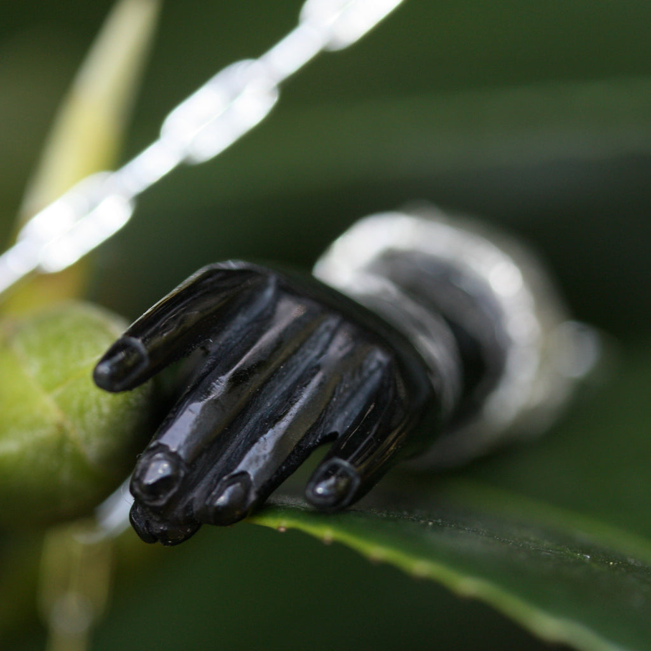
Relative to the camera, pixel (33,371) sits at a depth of 44 millimetres.
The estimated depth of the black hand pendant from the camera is 43 millimetres.
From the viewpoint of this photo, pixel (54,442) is 43 millimetres away.
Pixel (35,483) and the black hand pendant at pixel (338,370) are 12 millimetres apart.
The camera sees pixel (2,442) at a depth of 44 millimetres.
